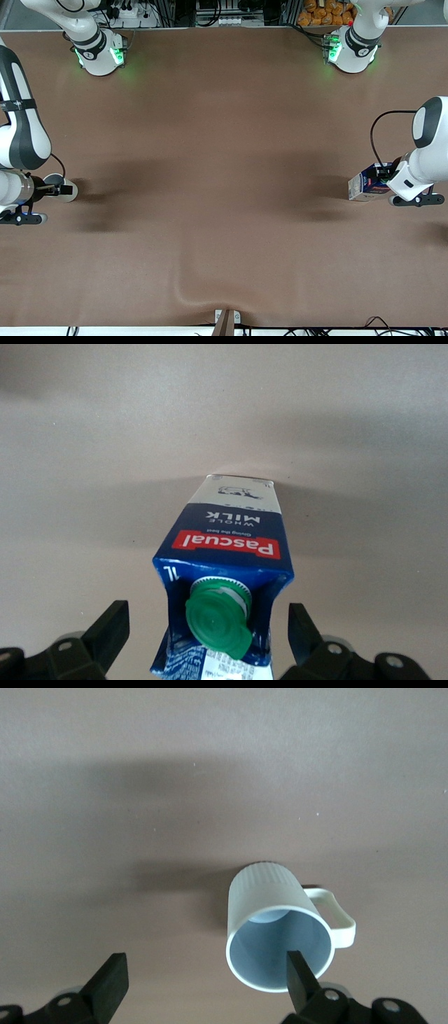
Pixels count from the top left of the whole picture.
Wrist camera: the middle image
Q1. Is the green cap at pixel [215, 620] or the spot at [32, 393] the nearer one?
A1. The green cap at pixel [215, 620]

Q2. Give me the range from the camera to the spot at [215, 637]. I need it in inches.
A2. ~4.8 inches

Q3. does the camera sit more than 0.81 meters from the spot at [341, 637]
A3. No

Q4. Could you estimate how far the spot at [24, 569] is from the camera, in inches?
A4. ~15.2 inches

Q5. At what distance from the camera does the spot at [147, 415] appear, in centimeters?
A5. ~29.4 centimeters

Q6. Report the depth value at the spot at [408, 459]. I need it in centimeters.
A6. ~28.5 centimeters

